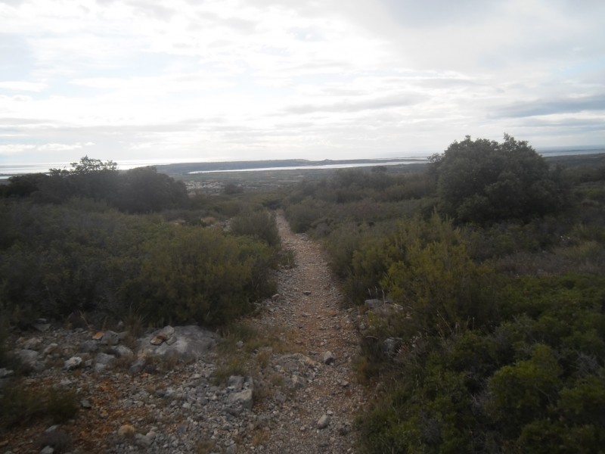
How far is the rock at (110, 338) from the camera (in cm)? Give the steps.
Opposite edges: (100, 339), (119, 339)
True size ≈ 25.7 cm
Apparent size = 119 − 100 = 19 px
Focal length ≈ 380 px
Depth = focal length × true size ÷ apparent size = 380 × 25.7 ÷ 19 = 514.0 cm
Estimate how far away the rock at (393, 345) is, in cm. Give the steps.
Opposite edges: (391, 337), (391, 357)
True size ≈ 26.3 cm
Apparent size = 357 − 337 = 20 px
Depth = focal length × true size ÷ apparent size = 380 × 26.3 ÷ 20 = 499.7 cm
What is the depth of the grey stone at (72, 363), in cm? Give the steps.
Opposite edges: (64, 365), (82, 359)
True size ≈ 23.6 cm
Apparent size = √((82 − 64)² + (365 − 359)²) = 19 px
Depth = focal length × true size ÷ apparent size = 380 × 23.6 ÷ 19 = 472.0 cm
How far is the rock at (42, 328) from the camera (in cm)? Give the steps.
Opposite edges: (33, 326), (50, 326)
True size ≈ 24.3 cm
Apparent size = 50 − 33 = 17 px
Depth = focal length × true size ÷ apparent size = 380 × 24.3 ÷ 17 = 543.2 cm
